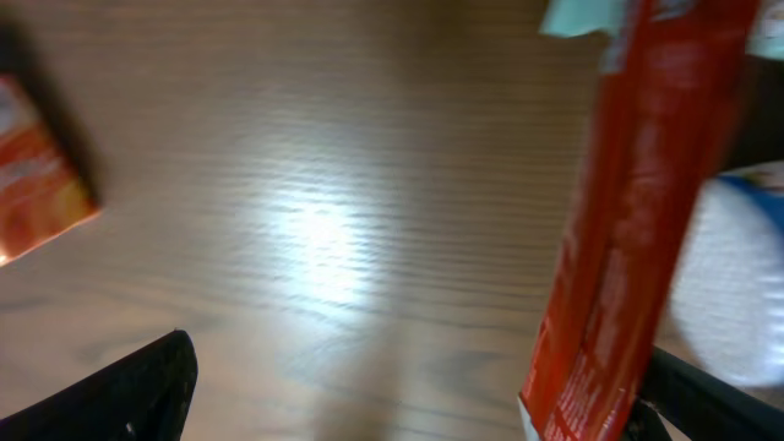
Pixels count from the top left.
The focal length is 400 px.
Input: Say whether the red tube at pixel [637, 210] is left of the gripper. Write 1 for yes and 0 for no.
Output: 0
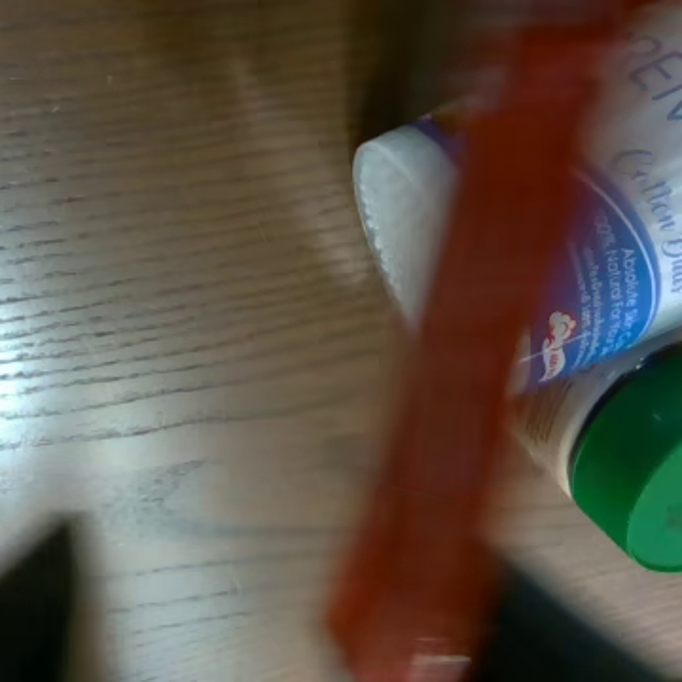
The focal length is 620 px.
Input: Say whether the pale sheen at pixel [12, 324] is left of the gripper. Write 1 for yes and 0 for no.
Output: 1
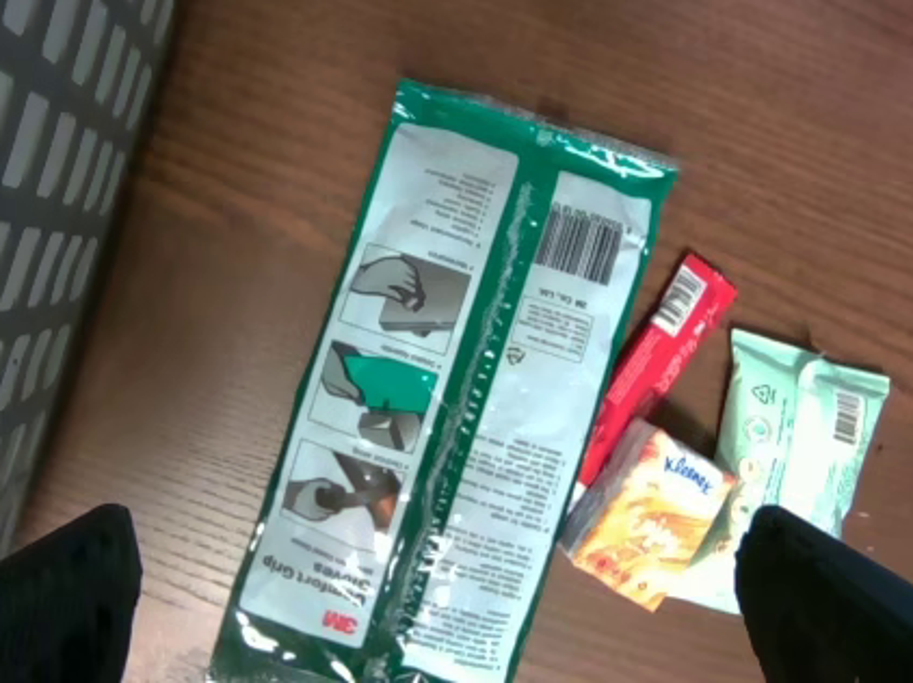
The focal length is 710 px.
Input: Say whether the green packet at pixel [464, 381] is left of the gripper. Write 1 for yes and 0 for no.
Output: 0
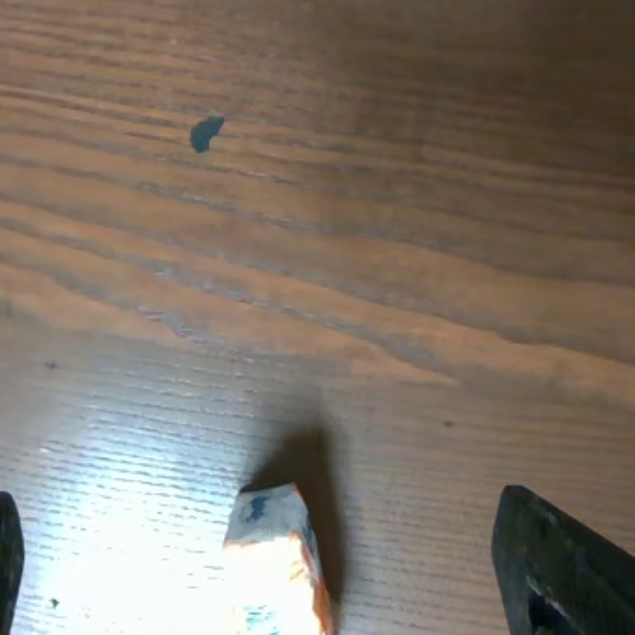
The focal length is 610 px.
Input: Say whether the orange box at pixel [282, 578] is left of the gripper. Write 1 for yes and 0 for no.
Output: 0
